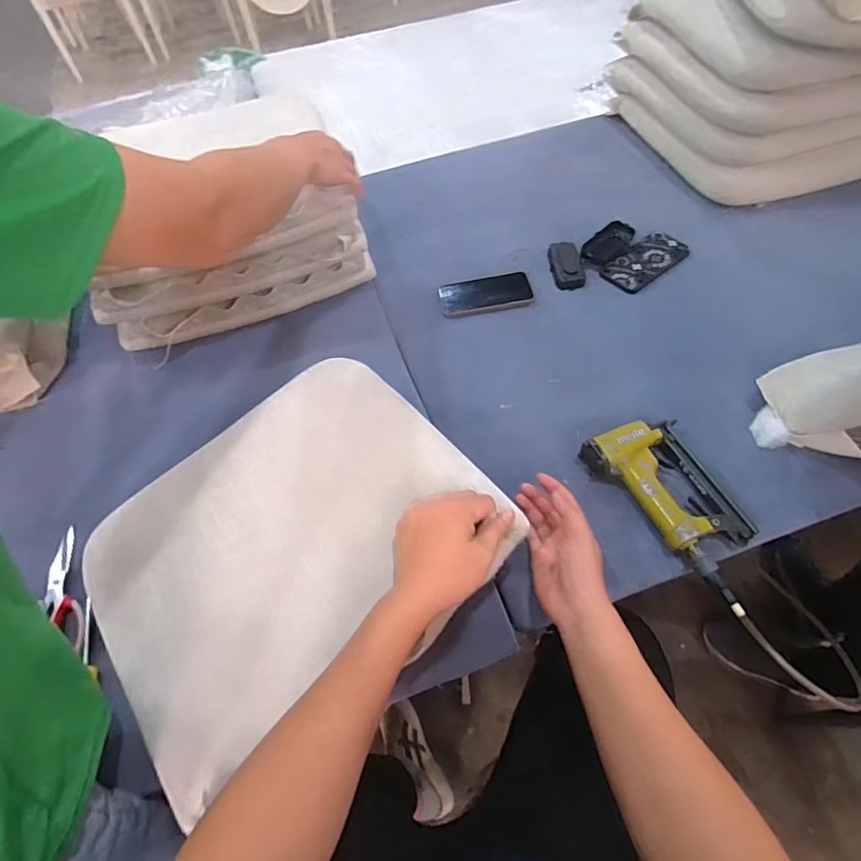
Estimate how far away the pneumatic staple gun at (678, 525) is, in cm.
62.4
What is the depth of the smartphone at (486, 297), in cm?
84.9
